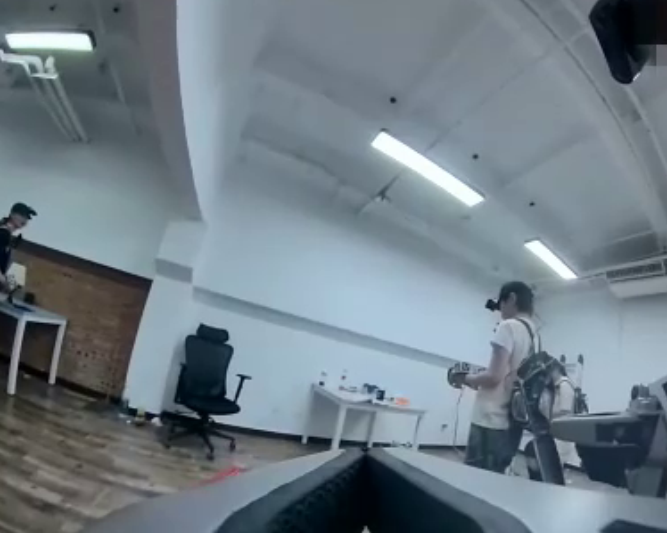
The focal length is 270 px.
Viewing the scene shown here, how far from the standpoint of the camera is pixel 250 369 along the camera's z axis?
2.868 m

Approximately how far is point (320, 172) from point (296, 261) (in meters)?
1.087

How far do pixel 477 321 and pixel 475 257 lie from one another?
3.653ft

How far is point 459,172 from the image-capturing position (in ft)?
9.744

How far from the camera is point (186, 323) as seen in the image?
2.755 metres

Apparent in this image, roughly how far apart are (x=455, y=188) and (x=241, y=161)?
2.500m

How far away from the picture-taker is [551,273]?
12.947 feet

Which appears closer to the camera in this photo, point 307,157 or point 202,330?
point 202,330

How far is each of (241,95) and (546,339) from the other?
5774 mm

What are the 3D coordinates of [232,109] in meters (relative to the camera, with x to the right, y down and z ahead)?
(-0.899, -1.416, 2.279)

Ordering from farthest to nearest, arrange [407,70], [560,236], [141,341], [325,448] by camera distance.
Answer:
[560,236] > [325,448] > [141,341] > [407,70]

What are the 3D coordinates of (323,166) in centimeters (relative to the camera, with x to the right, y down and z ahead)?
(-12.5, -118.9, 321.1)

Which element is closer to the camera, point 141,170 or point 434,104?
point 434,104

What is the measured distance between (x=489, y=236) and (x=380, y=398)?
287.0 centimetres

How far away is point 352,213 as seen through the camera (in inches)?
144.12

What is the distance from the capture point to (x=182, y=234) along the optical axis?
105.93 inches

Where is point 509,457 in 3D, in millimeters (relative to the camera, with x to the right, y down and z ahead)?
(890, 942, 978)

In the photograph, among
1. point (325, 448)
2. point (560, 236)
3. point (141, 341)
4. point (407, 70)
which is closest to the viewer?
point (407, 70)

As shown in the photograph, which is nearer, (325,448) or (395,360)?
(325,448)

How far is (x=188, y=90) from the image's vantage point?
135.5 centimetres

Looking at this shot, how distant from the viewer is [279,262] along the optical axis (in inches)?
124.19

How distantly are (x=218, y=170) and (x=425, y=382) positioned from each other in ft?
12.421

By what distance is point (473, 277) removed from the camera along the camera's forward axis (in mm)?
4221
